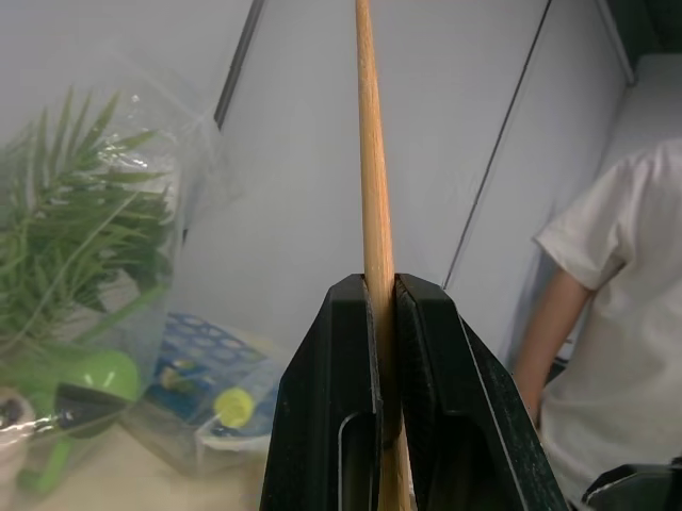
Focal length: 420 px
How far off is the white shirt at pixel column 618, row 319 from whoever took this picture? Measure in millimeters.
702 mm
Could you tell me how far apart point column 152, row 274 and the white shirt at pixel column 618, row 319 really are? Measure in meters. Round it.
0.72 m
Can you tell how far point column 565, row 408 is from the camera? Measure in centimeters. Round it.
74 cm
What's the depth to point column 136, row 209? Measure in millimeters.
294 mm
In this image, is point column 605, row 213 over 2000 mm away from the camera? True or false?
False
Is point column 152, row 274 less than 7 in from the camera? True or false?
False
